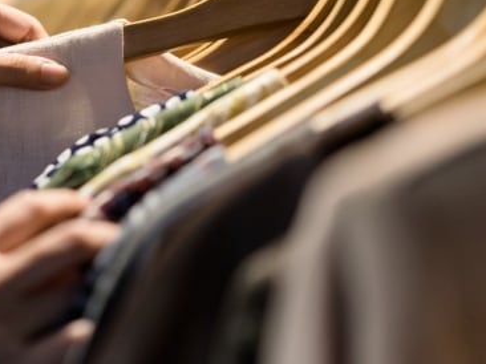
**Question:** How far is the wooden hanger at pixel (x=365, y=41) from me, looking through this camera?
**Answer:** Roughly 1.29 meters.

